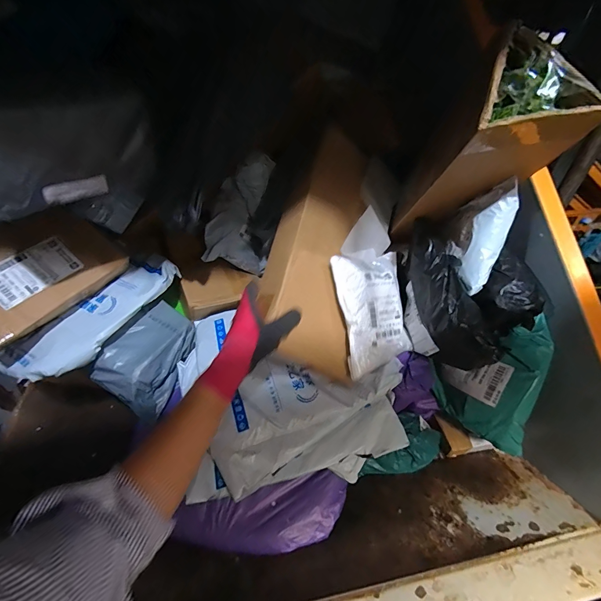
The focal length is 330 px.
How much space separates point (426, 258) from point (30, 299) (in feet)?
2.12

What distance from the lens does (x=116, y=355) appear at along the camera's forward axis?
57.5cm

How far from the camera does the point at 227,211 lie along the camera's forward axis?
2.210ft

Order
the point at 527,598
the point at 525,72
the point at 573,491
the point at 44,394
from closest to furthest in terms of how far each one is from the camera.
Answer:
the point at 525,72 < the point at 527,598 < the point at 573,491 < the point at 44,394

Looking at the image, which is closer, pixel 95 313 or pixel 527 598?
pixel 527 598

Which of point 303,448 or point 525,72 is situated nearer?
point 525,72

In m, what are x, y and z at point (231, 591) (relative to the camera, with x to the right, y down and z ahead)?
(-0.093, 0.392, 0.447)

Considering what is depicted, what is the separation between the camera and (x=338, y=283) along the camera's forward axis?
1.765 feet

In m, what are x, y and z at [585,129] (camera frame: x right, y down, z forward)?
(0.344, -0.206, 0.400)

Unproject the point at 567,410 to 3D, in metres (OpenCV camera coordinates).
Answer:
(0.508, 0.209, 0.631)

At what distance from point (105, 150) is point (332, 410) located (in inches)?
19.82

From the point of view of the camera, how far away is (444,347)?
1.731ft

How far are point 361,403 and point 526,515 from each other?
0.30 meters

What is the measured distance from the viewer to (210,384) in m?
0.41

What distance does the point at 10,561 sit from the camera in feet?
0.78

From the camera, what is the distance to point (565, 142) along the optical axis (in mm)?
423

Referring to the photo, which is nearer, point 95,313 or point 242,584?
point 242,584

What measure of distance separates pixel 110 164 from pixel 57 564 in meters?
0.44

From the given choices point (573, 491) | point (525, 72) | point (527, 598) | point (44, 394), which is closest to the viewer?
point (525, 72)

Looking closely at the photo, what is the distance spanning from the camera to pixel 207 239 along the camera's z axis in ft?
2.24

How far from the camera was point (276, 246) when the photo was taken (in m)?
0.55

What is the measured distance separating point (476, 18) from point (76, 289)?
1.01m

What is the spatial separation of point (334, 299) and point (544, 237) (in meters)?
0.35
